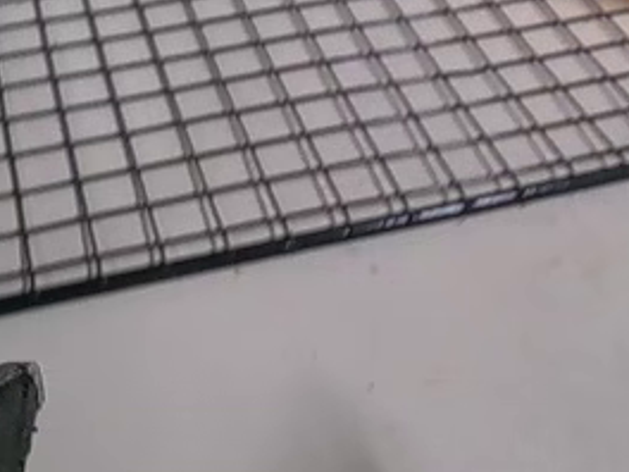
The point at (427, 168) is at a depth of 20 cm.
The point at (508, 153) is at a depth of 21 cm.
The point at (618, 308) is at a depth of 18 cm.
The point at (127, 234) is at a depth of 19 cm.
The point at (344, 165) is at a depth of 20 cm.
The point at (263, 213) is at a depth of 19 cm.
